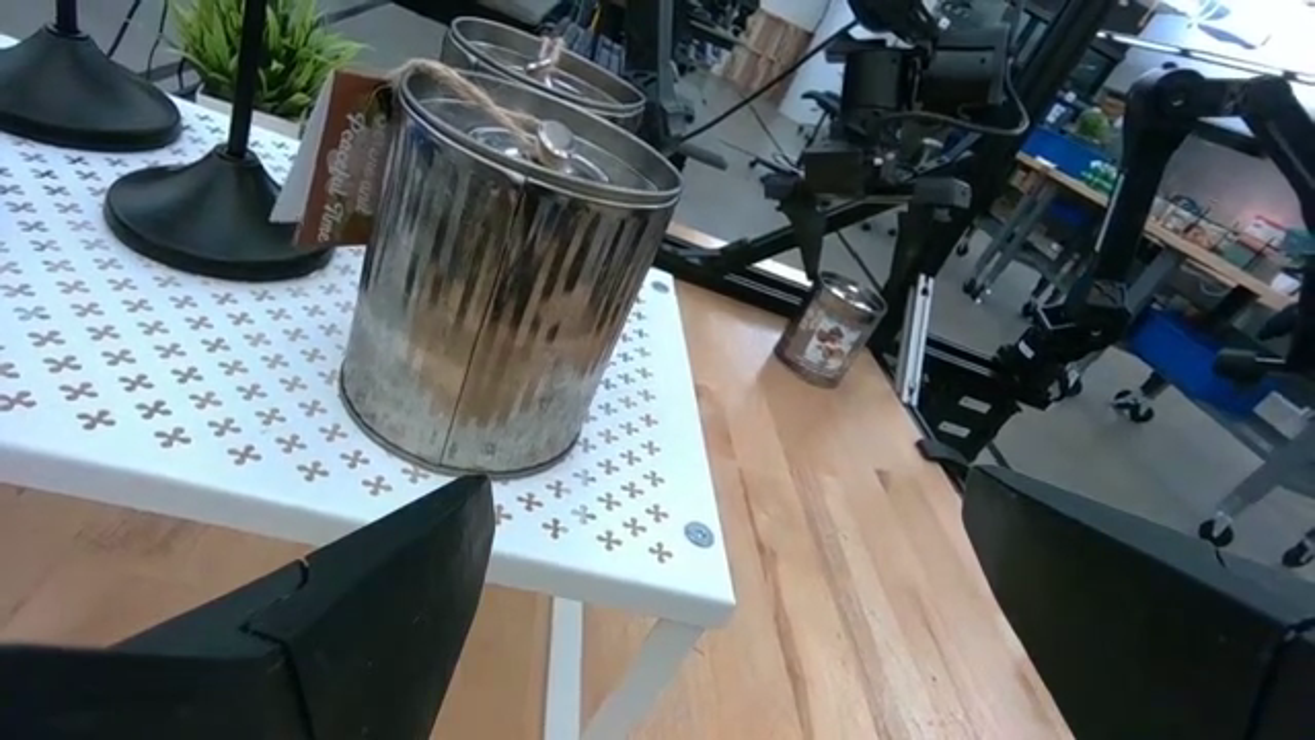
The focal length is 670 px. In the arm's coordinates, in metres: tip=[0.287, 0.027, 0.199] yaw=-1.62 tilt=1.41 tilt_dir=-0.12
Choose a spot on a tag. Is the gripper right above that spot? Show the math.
Tag: at (335, 177)
Spot straight below the gripper: (587, 735)
Gap right in the image ≈ -0.101 m
Gap up in the image ≈ 0.092 m
Image right, in the arm's axes = (cos(yaw), sin(yaw)) = (cos(-1.62), sin(-1.62)) = (-0.049, -0.999)
Image up, in the arm's axes = (-sin(yaw), cos(yaw)) = (0.999, -0.049)
Move = gap right * image right + gap up * image up = -0.101 * (-0.049, -0.999) + 0.092 * (0.999, -0.049) = (0.097, 0.096) m
New position = tip + move = (0.287, 0.027) + (0.097, 0.096) = (0.384, 0.123) m
Length of the move = sqrt(0.097^2 + 0.096^2) = 0.136 m
Lined up (within 0.02 m)? 0.136 >= 0.02, so no
